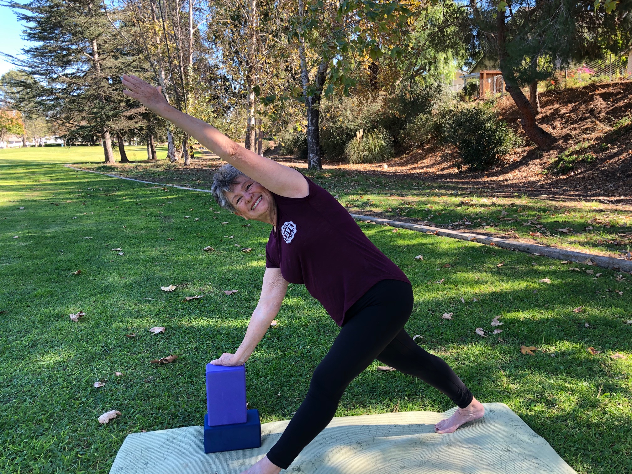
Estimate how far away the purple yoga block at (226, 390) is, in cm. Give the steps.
Edge pixels: (225, 366), (227, 424)
True size ~ 33.8 cm
Size in pixels = sqrt((227 - 225)**2 + (424 - 366)**2) = 58 px
Focal length ~ 450 px
Distance from the camera = focal length * true size / size in pixels = 450 * 33.8 / 58 = 262.2 cm
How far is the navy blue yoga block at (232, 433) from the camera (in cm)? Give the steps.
Edge pixels: (203, 434), (260, 428)
True size ~ 34.2 cm
Size in pixels = sqrt((260 - 203)**2 + (434 - 428)**2) = 57 px
Distance from the camera = focal length * true size / size in pixels = 450 * 34.2 / 57 = 270.0 cm
